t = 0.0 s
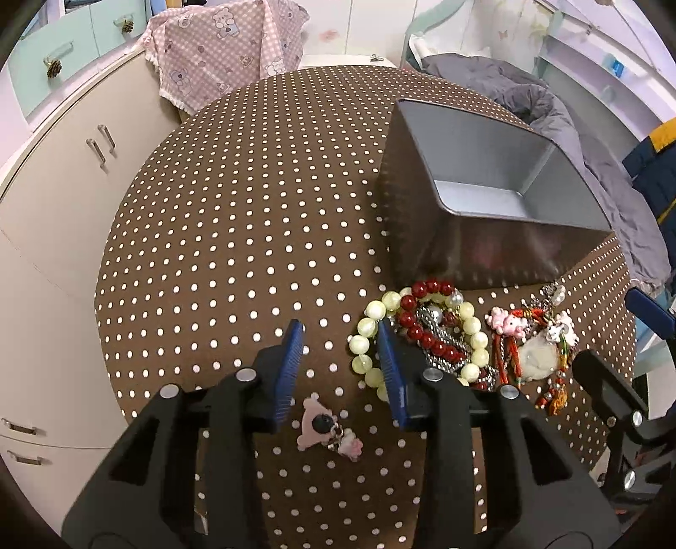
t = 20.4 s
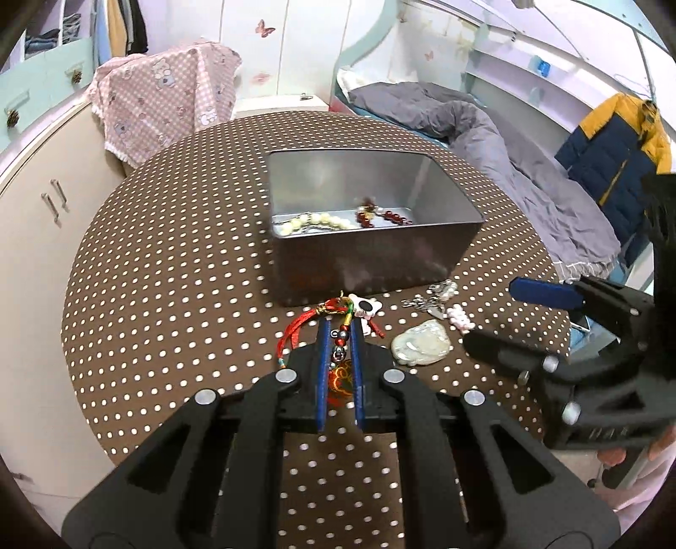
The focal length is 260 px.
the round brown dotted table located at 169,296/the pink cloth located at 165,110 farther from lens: pink cloth
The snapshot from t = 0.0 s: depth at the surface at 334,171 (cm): 18.9
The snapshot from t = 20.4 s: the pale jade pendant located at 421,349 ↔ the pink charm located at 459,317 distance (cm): 4.7
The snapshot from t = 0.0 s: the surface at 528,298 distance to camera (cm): 14.4
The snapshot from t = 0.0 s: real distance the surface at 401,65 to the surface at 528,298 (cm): 179.9
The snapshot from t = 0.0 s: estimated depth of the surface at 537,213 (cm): 17.5
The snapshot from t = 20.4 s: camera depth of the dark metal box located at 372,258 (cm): 15.5
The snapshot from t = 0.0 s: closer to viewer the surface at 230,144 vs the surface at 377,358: surface at 377,358
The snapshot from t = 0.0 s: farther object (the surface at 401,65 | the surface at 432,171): surface at 401,65
